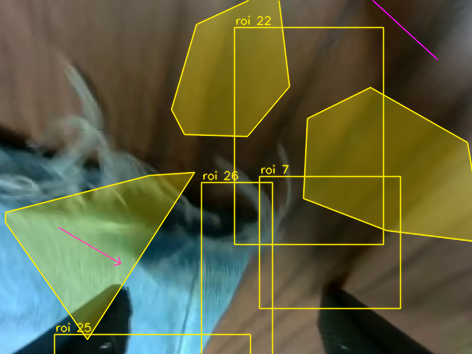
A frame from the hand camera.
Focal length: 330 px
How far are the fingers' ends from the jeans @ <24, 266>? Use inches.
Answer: about 3.1 inches
